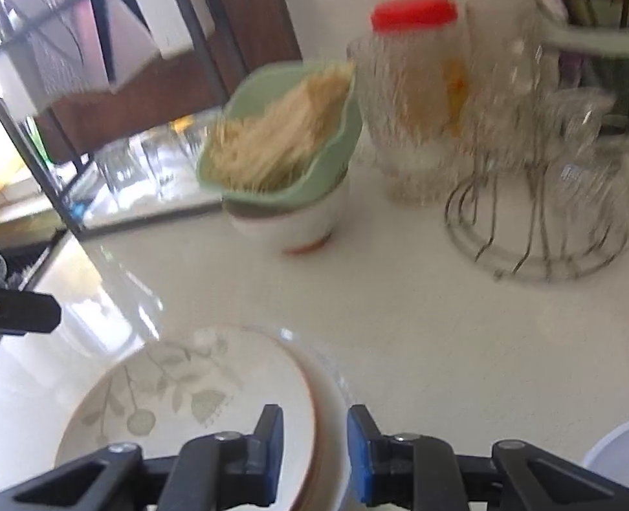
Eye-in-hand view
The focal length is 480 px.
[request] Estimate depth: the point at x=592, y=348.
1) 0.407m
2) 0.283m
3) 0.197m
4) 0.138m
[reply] 2
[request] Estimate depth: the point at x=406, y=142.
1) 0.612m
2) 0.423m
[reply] 2
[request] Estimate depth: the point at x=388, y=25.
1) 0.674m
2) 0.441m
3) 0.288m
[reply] 2
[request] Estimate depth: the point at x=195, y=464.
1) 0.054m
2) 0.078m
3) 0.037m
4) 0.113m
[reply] 2
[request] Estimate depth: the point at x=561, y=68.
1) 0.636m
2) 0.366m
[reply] 2
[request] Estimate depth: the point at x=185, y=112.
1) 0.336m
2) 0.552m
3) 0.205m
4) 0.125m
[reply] 2
